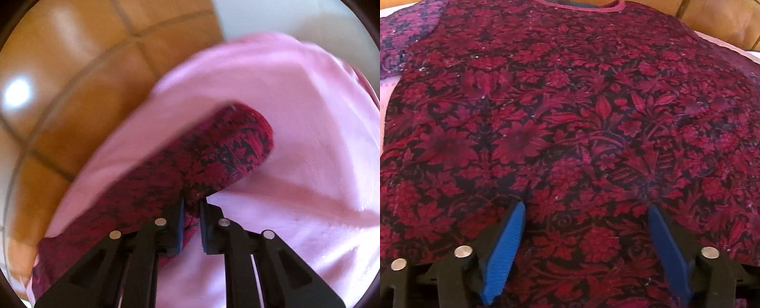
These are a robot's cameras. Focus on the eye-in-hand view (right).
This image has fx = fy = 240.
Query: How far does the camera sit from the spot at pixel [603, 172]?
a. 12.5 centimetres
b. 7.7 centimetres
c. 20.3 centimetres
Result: a
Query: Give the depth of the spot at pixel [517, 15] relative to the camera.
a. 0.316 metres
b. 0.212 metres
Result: b
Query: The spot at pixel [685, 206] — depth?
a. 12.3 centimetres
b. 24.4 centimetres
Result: a
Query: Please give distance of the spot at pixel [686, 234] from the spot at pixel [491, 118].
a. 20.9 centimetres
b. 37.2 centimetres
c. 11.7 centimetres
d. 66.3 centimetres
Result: c
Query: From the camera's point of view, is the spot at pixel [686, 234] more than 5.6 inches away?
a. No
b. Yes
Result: a
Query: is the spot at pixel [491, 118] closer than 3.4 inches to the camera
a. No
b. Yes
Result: a
